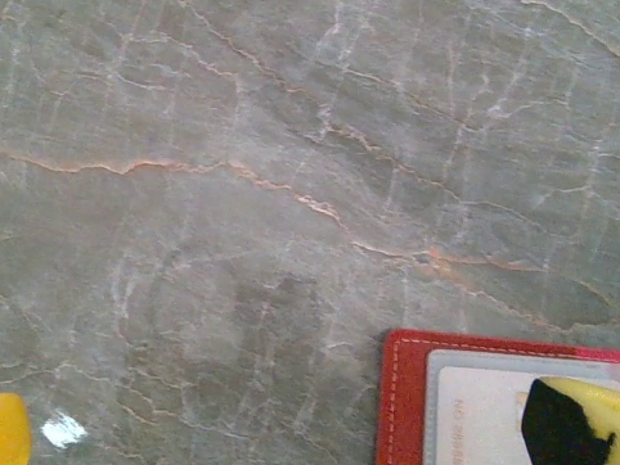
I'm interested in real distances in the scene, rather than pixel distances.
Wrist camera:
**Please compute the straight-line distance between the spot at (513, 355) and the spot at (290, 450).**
~7.4 centimeters

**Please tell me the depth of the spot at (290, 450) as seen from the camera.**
15.6 centimeters from the camera.

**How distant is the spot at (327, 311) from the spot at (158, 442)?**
roughly 6.6 centimeters

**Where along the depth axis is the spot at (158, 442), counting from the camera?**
Around 15.3 centimeters.

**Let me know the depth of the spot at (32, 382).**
Roughly 15.3 centimeters from the viewpoint.

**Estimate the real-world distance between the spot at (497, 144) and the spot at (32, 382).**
I get 17.0 centimeters.

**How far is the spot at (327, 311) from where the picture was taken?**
16.2 centimeters from the camera.

